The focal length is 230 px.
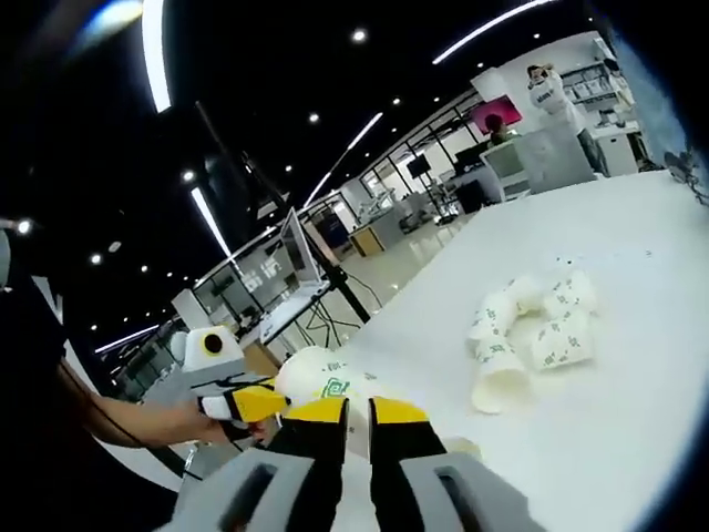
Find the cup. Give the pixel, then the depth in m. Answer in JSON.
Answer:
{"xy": [321, 379], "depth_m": 0.146}

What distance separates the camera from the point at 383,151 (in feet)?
17.45

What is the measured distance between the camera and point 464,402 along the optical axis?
263 millimetres

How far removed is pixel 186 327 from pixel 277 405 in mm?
6261

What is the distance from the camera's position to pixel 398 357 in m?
0.45

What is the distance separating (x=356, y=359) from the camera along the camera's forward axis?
1.765 ft

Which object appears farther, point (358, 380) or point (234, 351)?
point (234, 351)

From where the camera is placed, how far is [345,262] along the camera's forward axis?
6.23 m

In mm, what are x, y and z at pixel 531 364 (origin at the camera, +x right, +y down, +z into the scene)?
(236, 105, 238)

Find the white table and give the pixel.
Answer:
[620,366]

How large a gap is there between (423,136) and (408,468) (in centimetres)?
614.4

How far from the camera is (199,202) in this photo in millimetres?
2569

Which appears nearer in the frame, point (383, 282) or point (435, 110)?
point (383, 282)

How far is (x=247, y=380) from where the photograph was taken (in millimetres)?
214

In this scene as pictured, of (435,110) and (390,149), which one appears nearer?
(435,110)

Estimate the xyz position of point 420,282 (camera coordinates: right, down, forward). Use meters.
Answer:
(0.199, -0.014, 0.711)

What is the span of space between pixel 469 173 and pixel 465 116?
1918 millimetres

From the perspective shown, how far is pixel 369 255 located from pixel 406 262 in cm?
196.5

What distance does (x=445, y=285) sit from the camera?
23.29 inches
